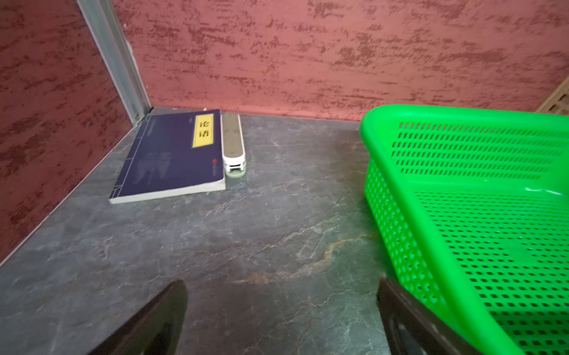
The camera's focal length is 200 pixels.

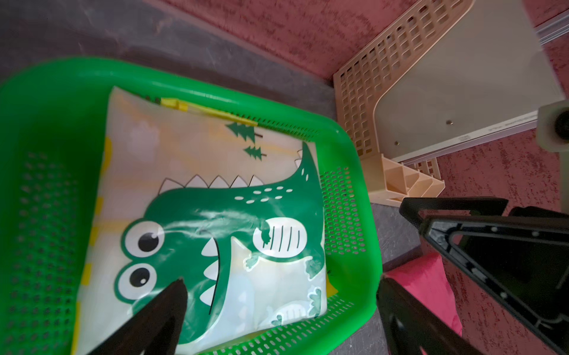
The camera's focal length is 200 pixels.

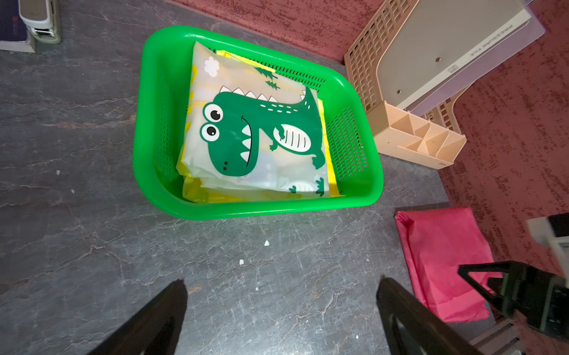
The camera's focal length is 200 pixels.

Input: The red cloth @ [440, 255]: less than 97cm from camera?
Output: yes
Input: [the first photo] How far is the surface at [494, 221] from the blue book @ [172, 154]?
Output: 43.8cm
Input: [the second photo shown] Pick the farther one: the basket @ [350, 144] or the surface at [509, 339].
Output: the surface at [509, 339]
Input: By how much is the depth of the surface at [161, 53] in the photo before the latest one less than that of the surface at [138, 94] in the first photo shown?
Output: 12.3cm
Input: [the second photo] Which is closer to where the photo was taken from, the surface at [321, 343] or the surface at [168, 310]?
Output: the surface at [168, 310]
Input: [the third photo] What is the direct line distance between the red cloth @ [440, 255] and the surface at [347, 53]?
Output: 57.1cm
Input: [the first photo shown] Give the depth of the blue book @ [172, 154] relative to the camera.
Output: 29.0cm
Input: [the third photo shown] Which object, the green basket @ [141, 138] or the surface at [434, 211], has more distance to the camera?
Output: the surface at [434, 211]
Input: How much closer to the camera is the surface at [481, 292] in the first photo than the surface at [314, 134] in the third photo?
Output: 16.2cm
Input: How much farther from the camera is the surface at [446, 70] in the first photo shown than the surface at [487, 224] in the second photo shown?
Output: 27.3cm
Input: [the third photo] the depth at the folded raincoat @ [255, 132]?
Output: 30.0cm
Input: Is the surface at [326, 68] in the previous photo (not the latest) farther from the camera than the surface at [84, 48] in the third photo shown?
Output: yes
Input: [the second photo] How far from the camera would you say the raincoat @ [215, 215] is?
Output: 18.5cm
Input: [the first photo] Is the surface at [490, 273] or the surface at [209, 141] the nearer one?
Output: the surface at [490, 273]
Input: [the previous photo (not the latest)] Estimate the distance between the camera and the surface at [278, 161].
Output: 24.9cm
